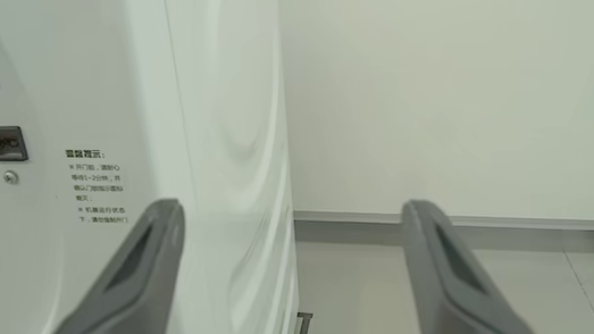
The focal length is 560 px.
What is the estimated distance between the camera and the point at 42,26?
0.268m

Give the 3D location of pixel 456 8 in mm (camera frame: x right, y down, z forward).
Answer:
(230, -232, 850)

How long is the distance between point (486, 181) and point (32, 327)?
2.525 feet

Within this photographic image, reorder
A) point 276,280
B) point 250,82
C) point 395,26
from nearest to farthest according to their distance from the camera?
point 250,82 → point 276,280 → point 395,26

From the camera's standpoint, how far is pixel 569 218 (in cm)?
95.5

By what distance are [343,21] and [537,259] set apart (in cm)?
53.8

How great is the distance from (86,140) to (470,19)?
0.703 m

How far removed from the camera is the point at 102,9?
26.3cm

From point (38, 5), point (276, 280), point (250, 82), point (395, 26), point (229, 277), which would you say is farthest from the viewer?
point (395, 26)

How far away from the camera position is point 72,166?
0.963 feet

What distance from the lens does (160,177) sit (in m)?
0.296

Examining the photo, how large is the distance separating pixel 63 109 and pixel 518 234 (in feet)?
3.205

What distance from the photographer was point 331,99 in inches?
36.46

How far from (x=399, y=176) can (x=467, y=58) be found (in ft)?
0.716

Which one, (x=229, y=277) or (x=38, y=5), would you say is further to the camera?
(x=229, y=277)

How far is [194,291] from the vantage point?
0.349m

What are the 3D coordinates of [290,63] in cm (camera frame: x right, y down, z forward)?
(-1.4, -16.6, 91.2)

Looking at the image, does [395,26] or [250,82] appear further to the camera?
[395,26]

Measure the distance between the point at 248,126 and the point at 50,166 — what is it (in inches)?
9.54

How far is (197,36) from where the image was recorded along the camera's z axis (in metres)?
0.367

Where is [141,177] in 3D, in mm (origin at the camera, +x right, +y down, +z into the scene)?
(-83, 6, 293)

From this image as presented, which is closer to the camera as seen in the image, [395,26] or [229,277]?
[229,277]

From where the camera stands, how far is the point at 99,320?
0.076 meters
